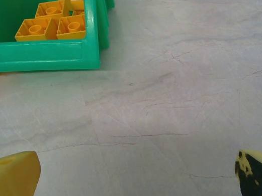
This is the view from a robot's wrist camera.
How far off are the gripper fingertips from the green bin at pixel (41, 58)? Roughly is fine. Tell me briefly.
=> The gap is 6 in.
